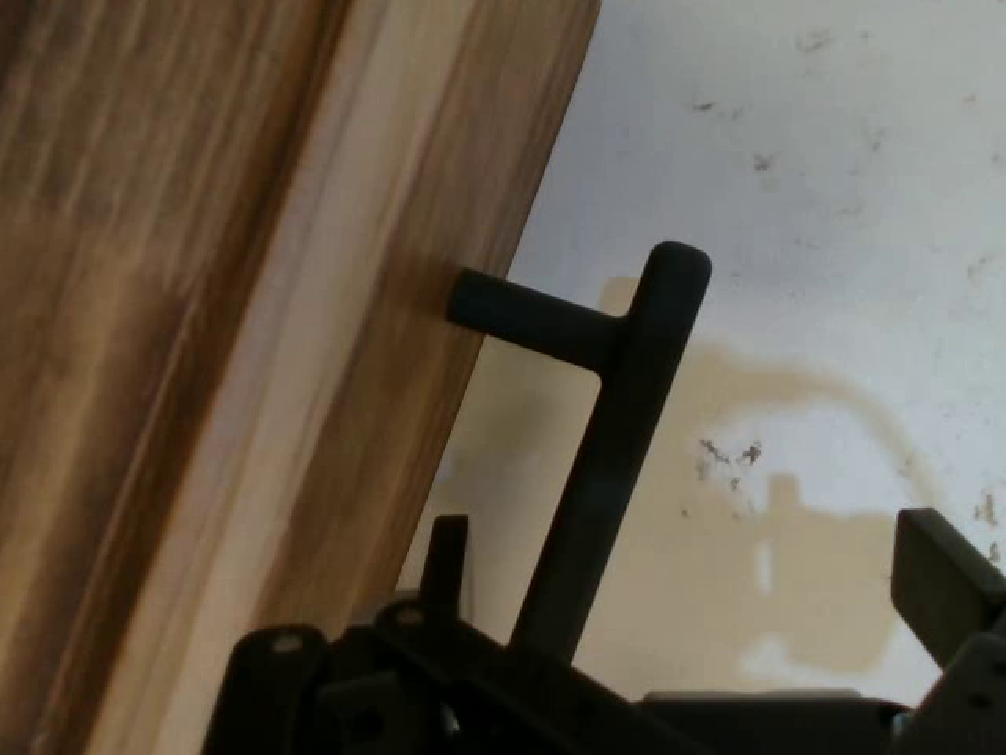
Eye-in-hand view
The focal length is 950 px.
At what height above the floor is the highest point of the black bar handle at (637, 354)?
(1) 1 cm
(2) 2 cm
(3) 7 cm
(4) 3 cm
(3) 7 cm
